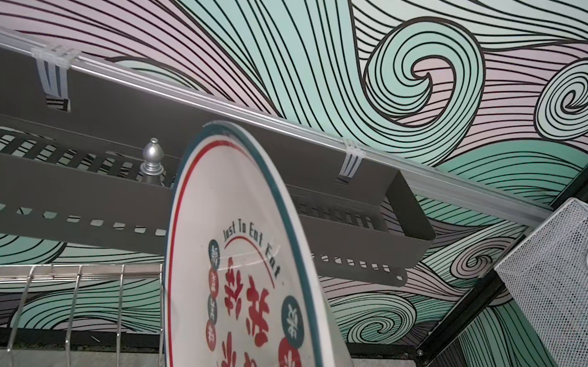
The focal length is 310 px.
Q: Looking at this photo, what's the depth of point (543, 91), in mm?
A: 366
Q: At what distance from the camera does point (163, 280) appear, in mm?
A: 238
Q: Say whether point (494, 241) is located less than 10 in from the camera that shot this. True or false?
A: False.
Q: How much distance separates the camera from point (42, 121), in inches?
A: 12.3
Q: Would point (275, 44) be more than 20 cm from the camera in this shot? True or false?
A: True.
